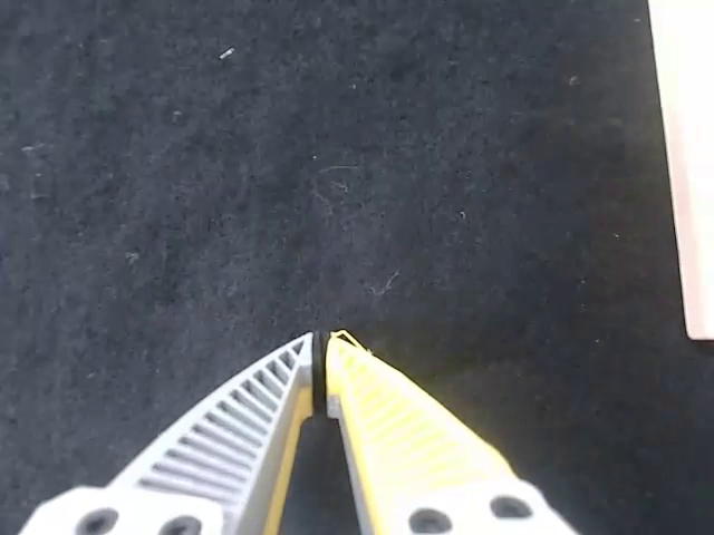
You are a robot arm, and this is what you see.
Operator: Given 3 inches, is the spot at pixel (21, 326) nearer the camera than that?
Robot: no
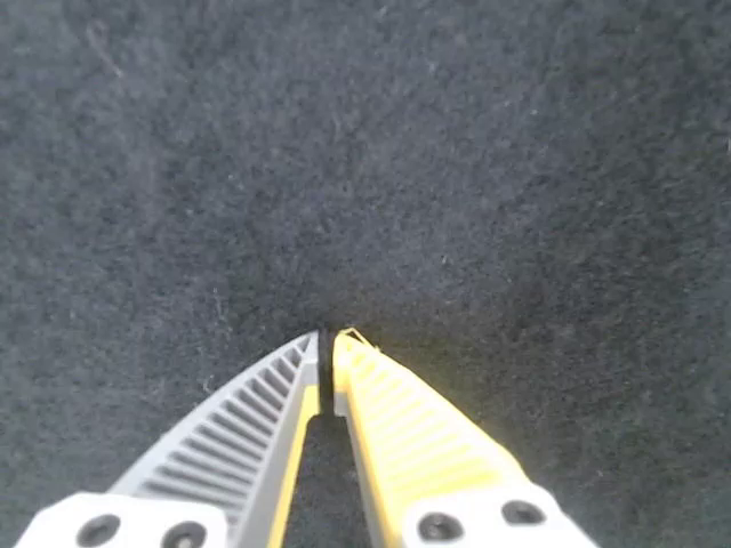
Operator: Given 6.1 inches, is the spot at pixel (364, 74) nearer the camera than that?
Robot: yes
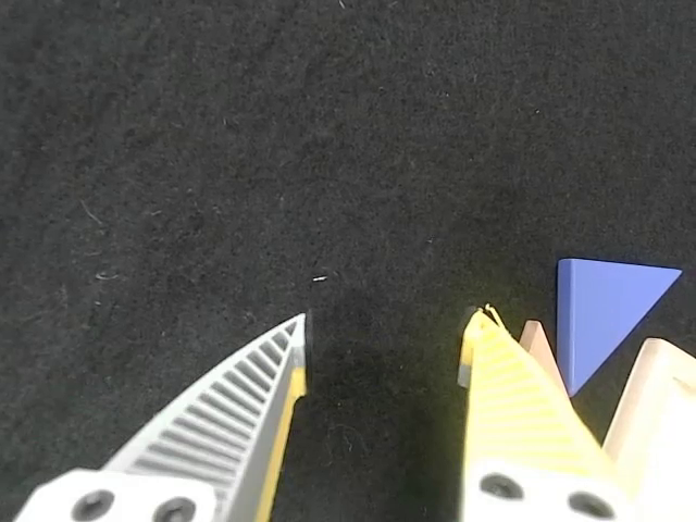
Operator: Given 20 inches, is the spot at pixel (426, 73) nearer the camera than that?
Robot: yes
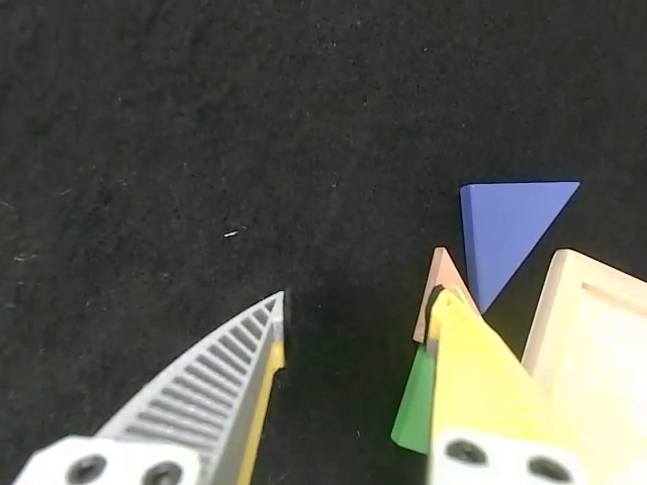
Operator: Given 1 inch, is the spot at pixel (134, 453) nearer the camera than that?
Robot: no
